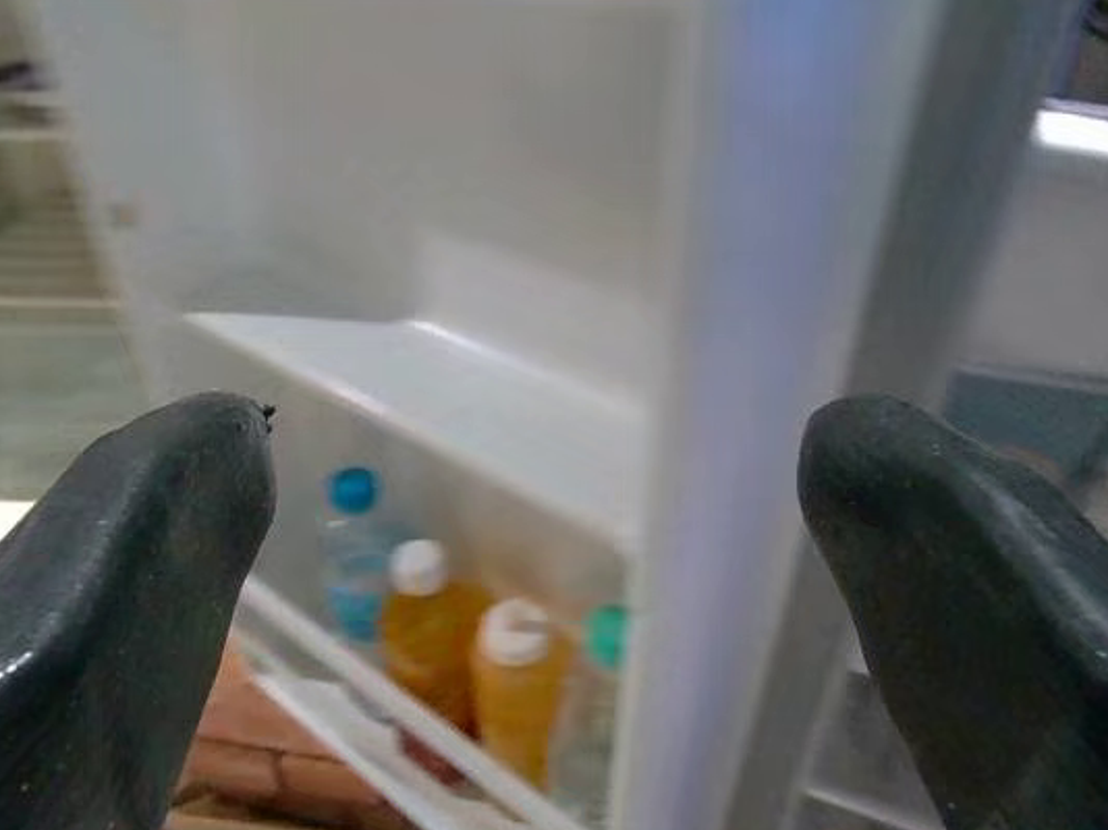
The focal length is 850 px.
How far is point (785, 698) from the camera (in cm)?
38.6
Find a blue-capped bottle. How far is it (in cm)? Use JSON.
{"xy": [353, 538], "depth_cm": 52.2}
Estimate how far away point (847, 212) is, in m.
0.238
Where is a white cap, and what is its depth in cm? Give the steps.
Location: (515, 625)
Opposite edges: (515, 598), (515, 667)
Apparent size = 667 - 598 = 69 px
Real size: about 3.7 cm
Depth = focal length * real size / apparent size = 850 * 3.7 / 69 = 45.6 cm
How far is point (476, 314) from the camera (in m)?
0.416
